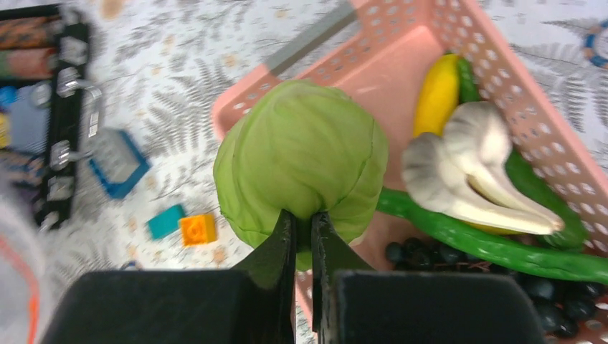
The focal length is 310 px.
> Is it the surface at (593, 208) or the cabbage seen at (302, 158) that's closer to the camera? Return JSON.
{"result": "cabbage seen at (302, 158)"}
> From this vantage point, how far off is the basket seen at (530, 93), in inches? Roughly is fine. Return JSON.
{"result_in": 8}
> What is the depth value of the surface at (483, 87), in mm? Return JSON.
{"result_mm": 246}
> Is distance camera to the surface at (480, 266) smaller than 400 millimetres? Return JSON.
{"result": true}
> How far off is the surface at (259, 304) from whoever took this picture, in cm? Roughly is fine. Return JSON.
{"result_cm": 4}
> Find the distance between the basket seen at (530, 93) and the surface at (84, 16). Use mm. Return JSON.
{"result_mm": 546}
